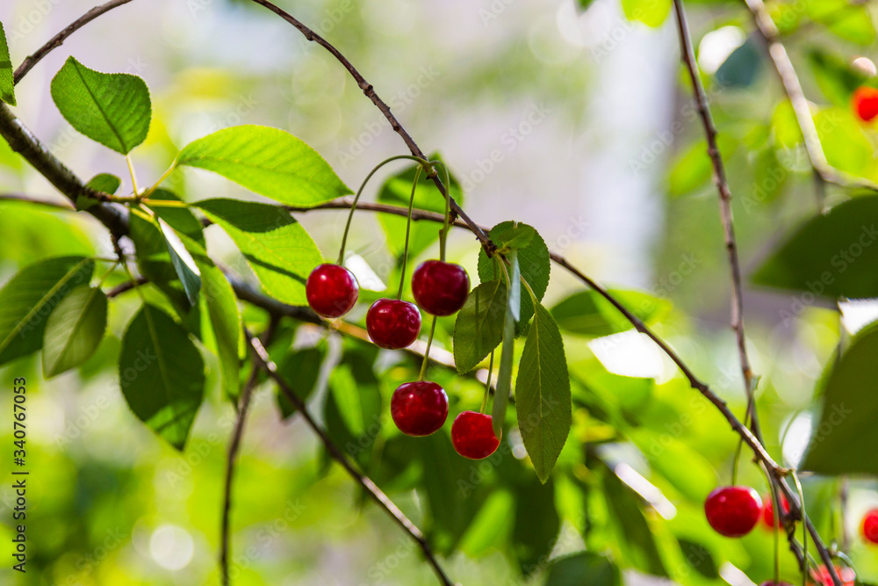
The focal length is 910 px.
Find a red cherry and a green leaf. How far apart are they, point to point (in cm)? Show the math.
Red cherry: at (440, 286), depth ≈ 33.2 cm
Green leaf: at (507, 345), depth ≈ 26.9 cm
Gap across the image ≈ 2.6 cm
Depth gap = 33.2 − 26.9 = 6.3 cm
Distance = √(gap across the image² + depth gap²) = √(2.6² + 6.3²) = 6.8 cm
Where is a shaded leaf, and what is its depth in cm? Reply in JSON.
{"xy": [543, 394], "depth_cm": 31.0}
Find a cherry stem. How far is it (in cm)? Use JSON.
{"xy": [408, 231], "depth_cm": 34.0}
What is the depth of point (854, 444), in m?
0.205
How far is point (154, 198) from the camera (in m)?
0.391
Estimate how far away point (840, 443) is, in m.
0.205
